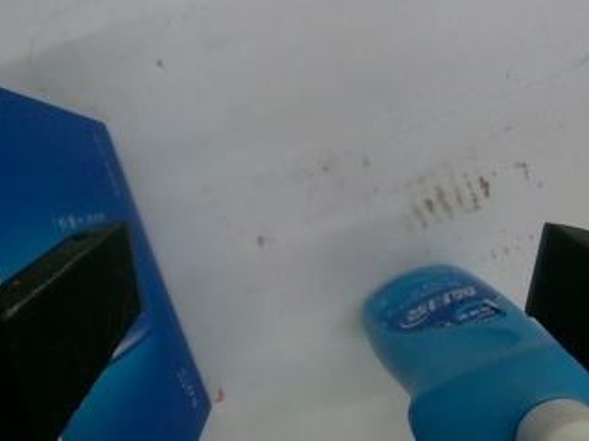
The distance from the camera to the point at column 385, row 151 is 30.8 centimeters.
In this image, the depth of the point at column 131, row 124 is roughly 30.5 centimeters.
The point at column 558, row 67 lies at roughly 30.1 centimeters from the camera.
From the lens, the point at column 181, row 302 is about 32.0 centimeters away.
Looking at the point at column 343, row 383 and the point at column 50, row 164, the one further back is the point at column 343, row 383.
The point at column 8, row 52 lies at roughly 29.8 centimeters from the camera.
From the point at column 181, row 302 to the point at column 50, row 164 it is 14.9 centimeters.
